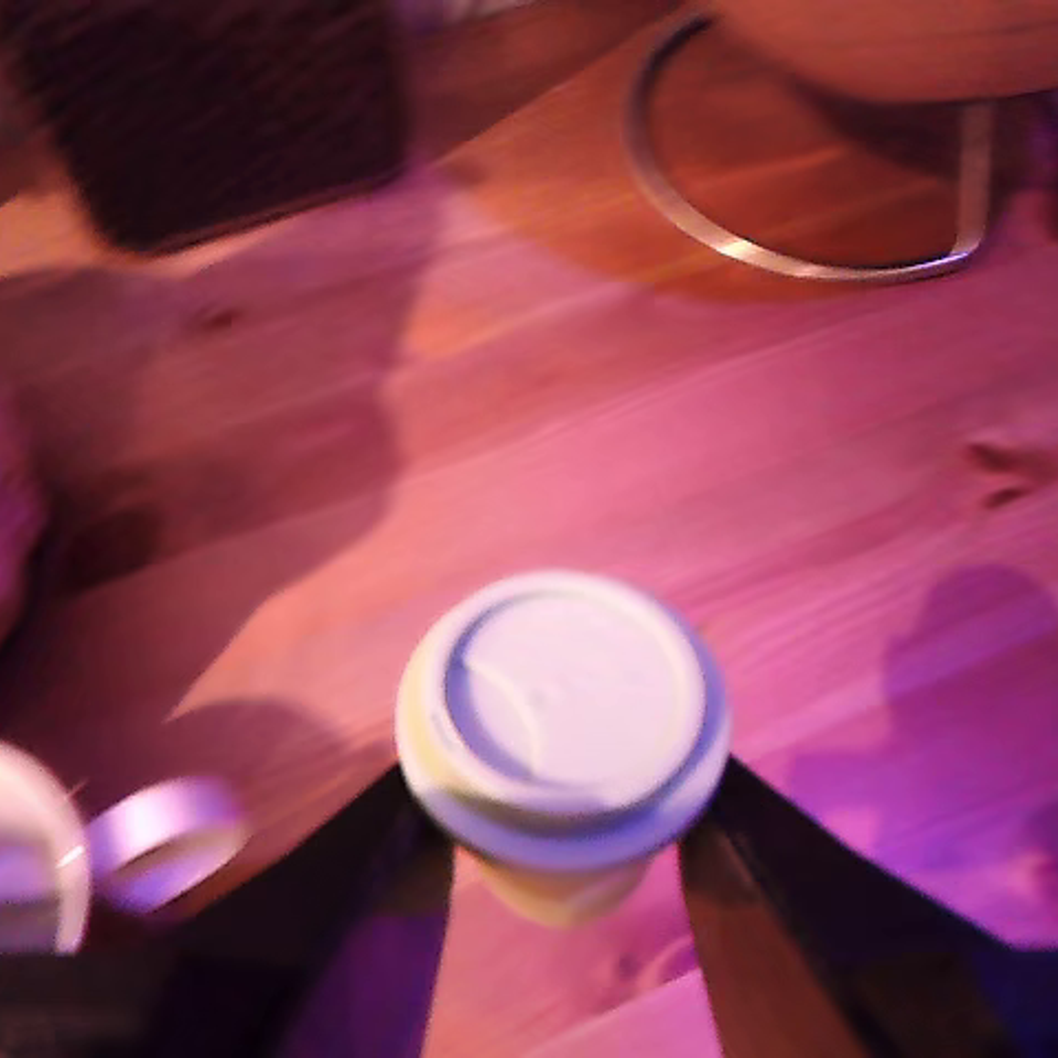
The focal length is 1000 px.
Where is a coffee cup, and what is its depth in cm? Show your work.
Location: (560, 704)
Endpoints: (447, 615), (673, 841)
Apparent size = √((673 - 447)² + (841 - 615)²) = 320 px
True size ≈ 3.1 cm
Distance from the camera = focal length × true size / apparent size = 1000 × 3.1 / 320 = 9.7 cm
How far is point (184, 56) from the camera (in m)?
0.352
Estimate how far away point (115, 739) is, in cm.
32.0
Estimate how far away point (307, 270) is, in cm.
41.7
